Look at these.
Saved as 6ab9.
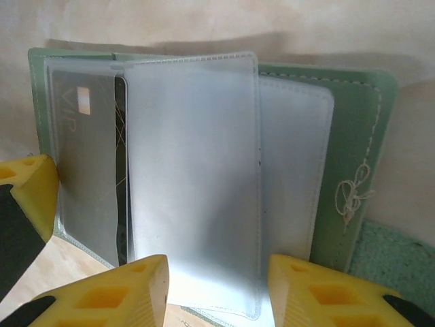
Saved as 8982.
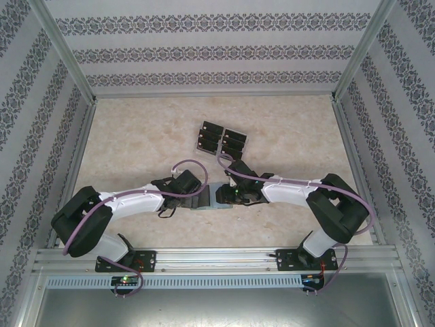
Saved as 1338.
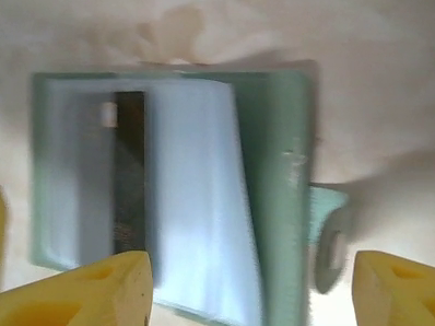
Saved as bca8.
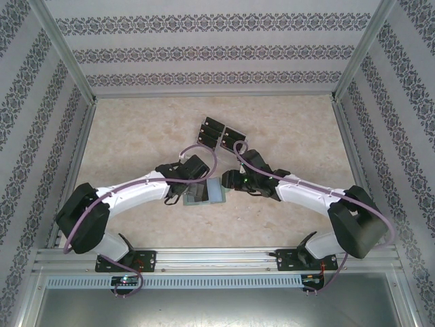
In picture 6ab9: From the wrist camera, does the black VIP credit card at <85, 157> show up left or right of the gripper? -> Left
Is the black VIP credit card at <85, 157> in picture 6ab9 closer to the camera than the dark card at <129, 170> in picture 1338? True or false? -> True
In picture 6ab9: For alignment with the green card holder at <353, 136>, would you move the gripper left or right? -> Right
